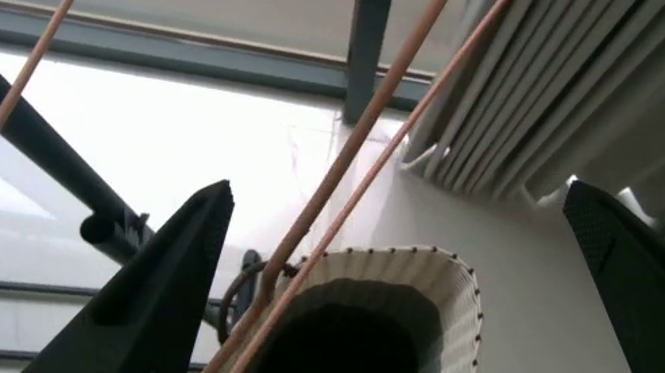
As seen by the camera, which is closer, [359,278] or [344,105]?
[359,278]

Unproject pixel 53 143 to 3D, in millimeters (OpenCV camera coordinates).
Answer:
(-158, -24, 261)

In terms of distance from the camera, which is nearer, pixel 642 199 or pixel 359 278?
pixel 359 278

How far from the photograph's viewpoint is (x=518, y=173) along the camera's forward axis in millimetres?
1050

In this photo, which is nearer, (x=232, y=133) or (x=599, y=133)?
(x=599, y=133)

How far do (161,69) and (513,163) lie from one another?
38.47 inches

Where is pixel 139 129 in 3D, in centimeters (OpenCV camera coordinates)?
(-50.2, -14.7, 119.0)

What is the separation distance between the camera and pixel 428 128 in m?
1.02

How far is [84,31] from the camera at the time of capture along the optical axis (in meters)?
1.24

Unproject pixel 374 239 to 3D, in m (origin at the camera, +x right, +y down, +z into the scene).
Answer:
(0.110, 0.136, 1.111)

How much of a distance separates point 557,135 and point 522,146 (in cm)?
8.7

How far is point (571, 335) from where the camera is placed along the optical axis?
1.02m

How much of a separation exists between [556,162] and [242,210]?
77.5 centimetres

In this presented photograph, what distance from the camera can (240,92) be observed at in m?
1.25

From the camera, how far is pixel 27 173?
1130 millimetres

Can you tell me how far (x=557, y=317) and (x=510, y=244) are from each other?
0.21 m

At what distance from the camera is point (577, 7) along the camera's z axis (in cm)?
61.2

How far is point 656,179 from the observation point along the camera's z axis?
1.05 m

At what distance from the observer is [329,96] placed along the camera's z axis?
126.4 centimetres

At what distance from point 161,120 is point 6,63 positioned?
45.3cm

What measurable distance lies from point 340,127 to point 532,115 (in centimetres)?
53.5
